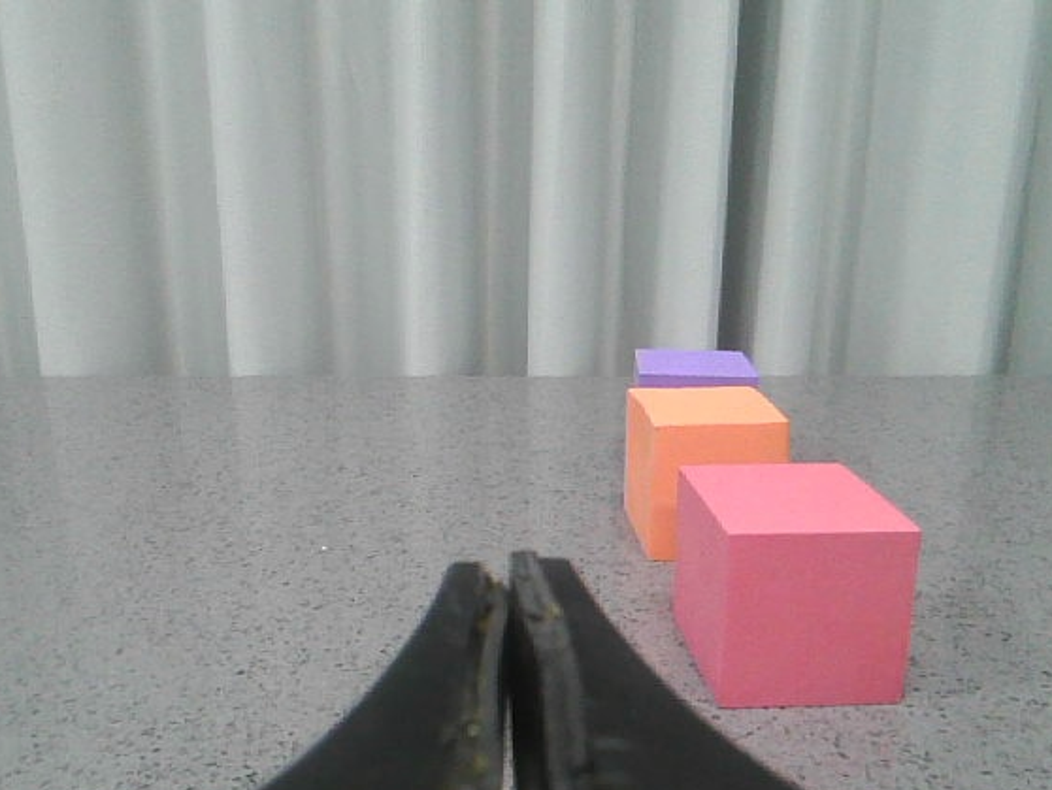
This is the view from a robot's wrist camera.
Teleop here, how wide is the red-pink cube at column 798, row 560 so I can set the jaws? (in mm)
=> 81
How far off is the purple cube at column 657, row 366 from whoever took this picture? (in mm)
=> 489
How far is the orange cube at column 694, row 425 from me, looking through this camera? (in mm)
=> 385
